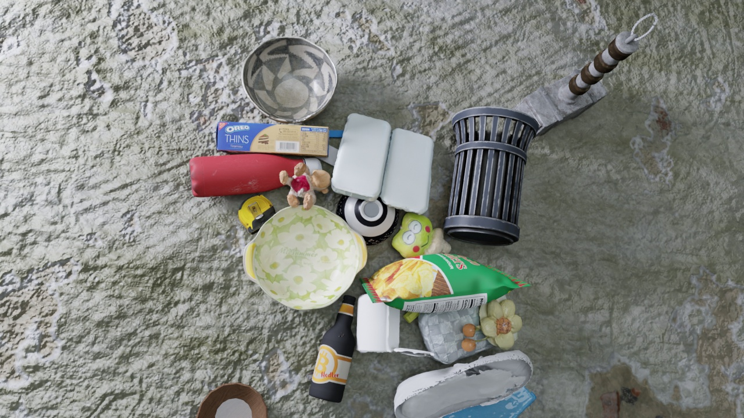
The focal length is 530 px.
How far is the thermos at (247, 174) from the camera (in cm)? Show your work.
Edge pixels: (190, 177), (321, 168)
True size across the line of sight ≈ 24.2 cm
Size in the image = sqrt((321 - 190)^2 + (177 - 168)^2) = 131 px
Depth = focal length * true size / size in the image = 530 * 24.2 / 131 = 97.9 cm
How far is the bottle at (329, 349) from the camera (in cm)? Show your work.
Edge pixels: (349, 295), (324, 400)
True size across the line of sight ≈ 19.0 cm
Size in the image = sqrt((349 - 324)^2 + (400 - 295)^2) = 108 px
Depth = focal length * true size / size in the image = 530 * 19.0 / 108 = 93.2 cm
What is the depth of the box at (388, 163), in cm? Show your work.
Edge pixels: (337, 151), (431, 176)
True size across the line of sight ≈ 18.6 cm
Size in the image = sqrt((431 - 337)^2 + (176 - 151)^2) = 97 px
Depth = focal length * true size / size in the image = 530 * 18.6 / 97 = 101.6 cm
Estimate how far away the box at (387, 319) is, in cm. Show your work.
Edge pixels: (360, 352), (431, 352)
True size across the line of sight ≈ 12.4 cm
Size in the image = 431 - 360 = 71 px
Depth = focal length * true size / size in the image = 530 * 12.4 / 71 = 92.6 cm
